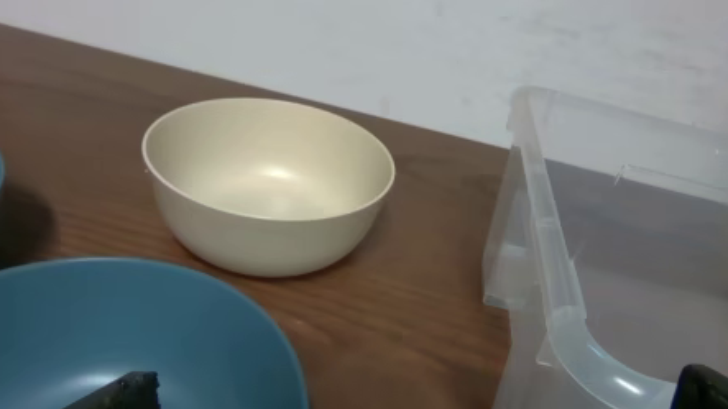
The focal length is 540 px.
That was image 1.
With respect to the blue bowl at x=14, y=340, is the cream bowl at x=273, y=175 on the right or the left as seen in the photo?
right
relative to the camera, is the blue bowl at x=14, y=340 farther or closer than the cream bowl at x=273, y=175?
closer
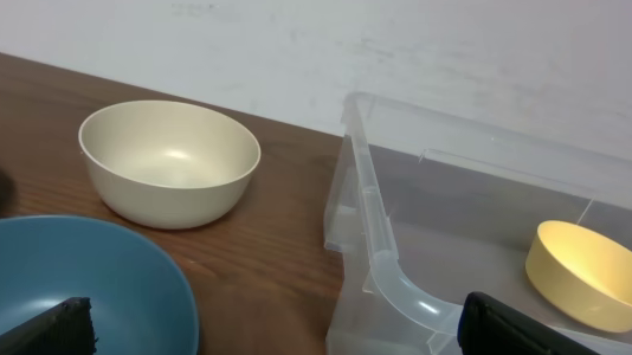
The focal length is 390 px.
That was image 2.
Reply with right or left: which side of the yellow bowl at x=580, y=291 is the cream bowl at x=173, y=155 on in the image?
left
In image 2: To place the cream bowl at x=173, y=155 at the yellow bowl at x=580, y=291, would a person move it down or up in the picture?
down
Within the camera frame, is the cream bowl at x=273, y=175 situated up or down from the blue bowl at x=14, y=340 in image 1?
up
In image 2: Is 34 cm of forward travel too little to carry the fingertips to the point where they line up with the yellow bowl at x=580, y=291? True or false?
false
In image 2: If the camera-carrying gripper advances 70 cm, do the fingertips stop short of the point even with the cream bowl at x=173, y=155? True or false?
false
